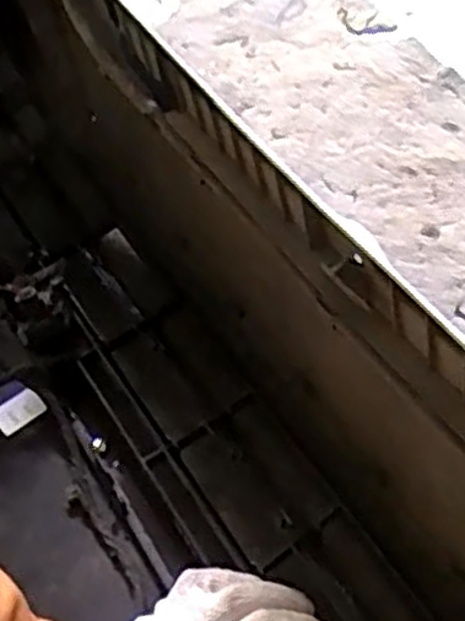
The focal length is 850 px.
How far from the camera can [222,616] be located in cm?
55.1

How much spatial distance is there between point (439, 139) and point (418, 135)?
0.078 feet

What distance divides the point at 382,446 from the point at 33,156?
19.00 inches

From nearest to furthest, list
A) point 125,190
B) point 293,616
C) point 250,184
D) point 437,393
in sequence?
1. point 437,393
2. point 293,616
3. point 250,184
4. point 125,190

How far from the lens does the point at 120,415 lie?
708 millimetres

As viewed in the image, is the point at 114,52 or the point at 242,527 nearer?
the point at 242,527

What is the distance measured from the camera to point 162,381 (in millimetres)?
734

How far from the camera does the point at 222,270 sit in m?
0.775

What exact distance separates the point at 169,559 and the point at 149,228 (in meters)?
0.329

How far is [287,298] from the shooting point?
2.172 ft

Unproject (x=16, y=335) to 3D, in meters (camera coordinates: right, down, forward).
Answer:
(-0.197, 0.023, 0.796)

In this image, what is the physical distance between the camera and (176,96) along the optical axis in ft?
2.171

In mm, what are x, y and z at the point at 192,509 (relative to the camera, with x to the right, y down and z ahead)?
(-30, 151, 647)

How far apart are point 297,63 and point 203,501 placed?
599 mm

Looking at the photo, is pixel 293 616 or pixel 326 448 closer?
pixel 293 616

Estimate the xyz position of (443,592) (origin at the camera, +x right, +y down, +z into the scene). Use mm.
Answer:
(149, 199, 590)

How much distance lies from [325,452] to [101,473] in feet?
0.595

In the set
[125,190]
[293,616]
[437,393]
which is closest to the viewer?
[437,393]

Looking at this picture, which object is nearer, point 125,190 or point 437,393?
point 437,393

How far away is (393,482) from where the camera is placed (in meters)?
0.622

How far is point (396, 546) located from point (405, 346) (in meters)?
0.205

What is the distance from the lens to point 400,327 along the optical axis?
493mm

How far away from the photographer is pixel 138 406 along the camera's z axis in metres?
0.708
